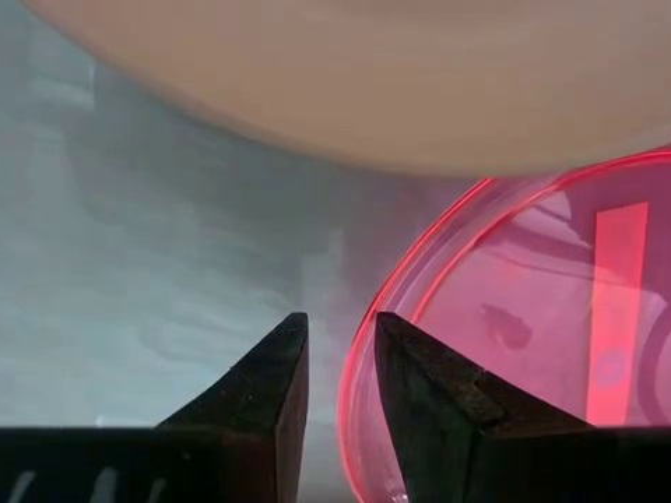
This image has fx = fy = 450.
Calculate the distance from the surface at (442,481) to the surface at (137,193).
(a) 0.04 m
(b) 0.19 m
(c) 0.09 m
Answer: c
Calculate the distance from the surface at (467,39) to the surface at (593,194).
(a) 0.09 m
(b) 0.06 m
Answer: b
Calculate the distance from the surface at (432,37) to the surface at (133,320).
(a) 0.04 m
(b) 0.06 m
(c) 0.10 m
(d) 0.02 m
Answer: c
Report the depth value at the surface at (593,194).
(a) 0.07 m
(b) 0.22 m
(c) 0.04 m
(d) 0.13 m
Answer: d
